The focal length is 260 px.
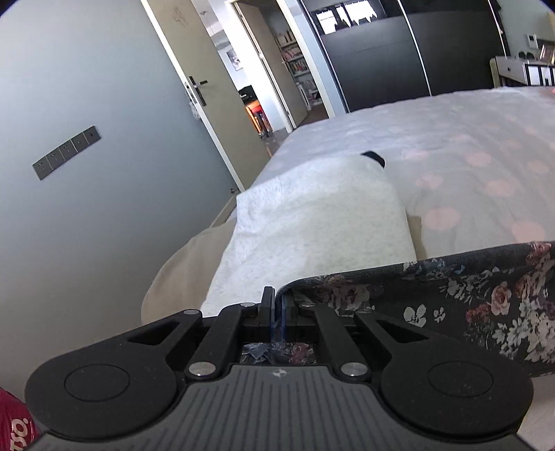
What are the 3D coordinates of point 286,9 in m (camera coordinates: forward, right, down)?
(1.499, 0.055, -1.767)

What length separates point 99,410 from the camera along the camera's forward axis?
3.5 cm

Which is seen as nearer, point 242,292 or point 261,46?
point 242,292

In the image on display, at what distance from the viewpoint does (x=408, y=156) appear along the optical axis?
62.6 centimetres

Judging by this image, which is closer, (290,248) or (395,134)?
(290,248)

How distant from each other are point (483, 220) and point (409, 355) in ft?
1.437

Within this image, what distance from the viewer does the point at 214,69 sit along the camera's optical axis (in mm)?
1805

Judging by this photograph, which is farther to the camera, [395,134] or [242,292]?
[395,134]

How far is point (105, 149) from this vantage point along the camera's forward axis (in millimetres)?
1073

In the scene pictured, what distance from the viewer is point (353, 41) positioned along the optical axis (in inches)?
62.83

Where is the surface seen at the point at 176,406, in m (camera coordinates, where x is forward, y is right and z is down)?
(0.044, -0.023, 0.039)

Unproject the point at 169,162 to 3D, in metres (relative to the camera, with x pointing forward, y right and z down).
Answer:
(1.465, -0.690, -0.422)

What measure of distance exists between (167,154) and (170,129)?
180 mm

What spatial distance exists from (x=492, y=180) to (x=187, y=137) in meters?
1.705

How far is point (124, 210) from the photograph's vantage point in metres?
1.170

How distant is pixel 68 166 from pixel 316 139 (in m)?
1.173

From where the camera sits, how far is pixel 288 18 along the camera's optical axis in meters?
1.548

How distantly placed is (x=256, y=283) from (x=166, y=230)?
4.305 ft

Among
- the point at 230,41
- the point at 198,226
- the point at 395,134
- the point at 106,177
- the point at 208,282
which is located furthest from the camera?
the point at 230,41

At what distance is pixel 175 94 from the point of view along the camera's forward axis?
1.496 m

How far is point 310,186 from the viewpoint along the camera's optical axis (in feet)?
1.259

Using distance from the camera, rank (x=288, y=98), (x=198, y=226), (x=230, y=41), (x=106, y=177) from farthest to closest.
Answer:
(x=288, y=98) → (x=230, y=41) → (x=198, y=226) → (x=106, y=177)

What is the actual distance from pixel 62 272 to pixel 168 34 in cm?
167.1
